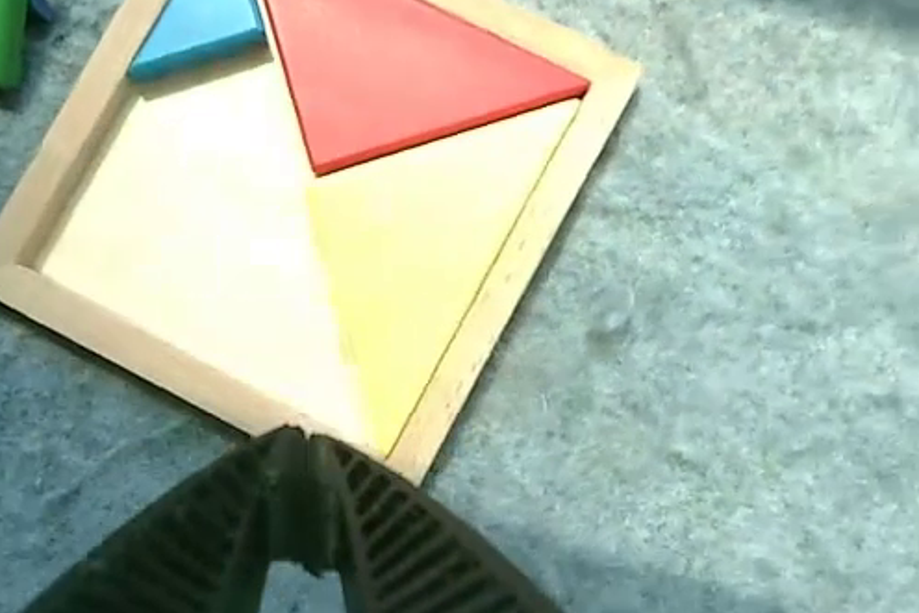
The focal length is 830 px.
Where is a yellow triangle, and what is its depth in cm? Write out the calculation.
Pixel: (415, 221)
Opposite edges: (311, 184), (482, 277)
Size in pixels = √((482 - 311)² + (277 - 184)²) = 195 px
Actual size ≈ 4.6 cm
Distance = focal length · actual size / size in pixels = 830 · 4.6 / 195 = 19.6 cm
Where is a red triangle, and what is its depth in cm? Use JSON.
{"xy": [390, 73], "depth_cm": 19.9}
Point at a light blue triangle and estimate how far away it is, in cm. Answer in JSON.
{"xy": [210, 21], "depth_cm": 20.3}
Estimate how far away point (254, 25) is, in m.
0.202
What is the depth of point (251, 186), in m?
0.205
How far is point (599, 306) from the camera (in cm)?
20.2
